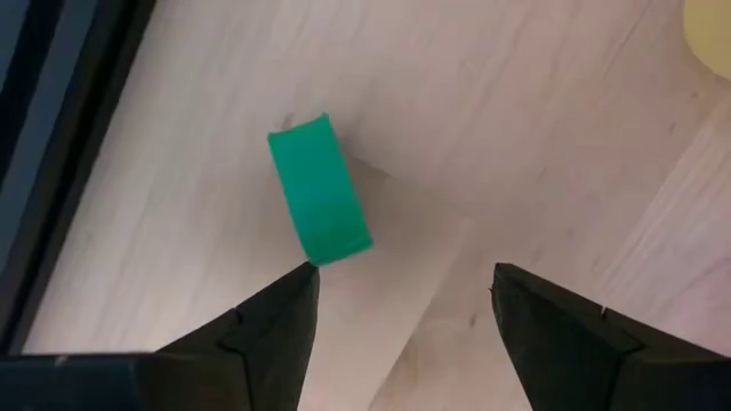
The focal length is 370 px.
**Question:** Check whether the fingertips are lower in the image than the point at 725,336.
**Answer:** No.

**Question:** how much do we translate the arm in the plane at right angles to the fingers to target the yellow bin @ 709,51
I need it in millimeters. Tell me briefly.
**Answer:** I'd say 84 mm right and 62 mm up.

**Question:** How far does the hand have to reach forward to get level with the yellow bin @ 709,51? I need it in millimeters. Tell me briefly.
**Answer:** About 13 mm along the axis.

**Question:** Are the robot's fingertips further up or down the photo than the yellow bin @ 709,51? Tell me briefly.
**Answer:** The robot's fingertips are further down in the photo.

